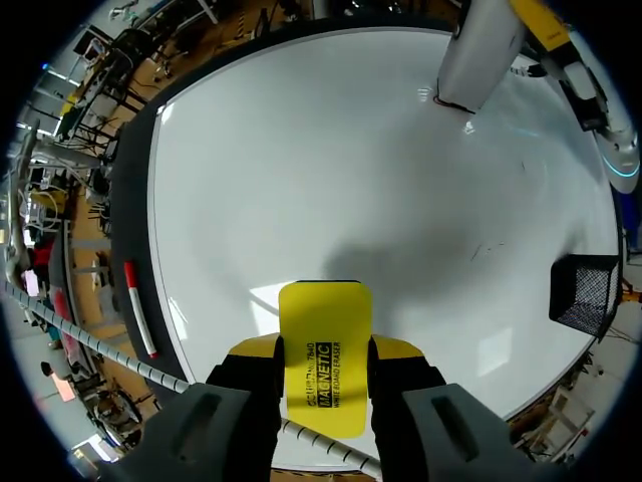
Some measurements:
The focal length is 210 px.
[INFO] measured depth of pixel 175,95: 204 millimeters
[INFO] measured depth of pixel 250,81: 185 millimeters
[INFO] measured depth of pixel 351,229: 169 millimeters
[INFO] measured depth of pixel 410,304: 162 millimeters
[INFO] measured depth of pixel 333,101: 172 millimeters
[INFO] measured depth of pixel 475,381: 150 millimeters
